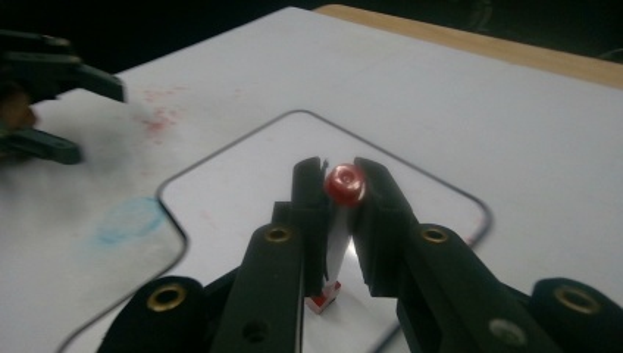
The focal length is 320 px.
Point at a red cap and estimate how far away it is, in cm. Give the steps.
Position in the image: (344, 184)
Opposite edges: (344, 163), (344, 205)
Size in the image = 205 - 163 = 42 px
Actual size ≈ 1.2 cm
Depth = focal length · actual size / size in the image = 320 · 1.2 / 42 = 9.1 cm
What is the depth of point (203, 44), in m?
0.49
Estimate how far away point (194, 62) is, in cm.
45.0
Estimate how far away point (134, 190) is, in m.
0.27
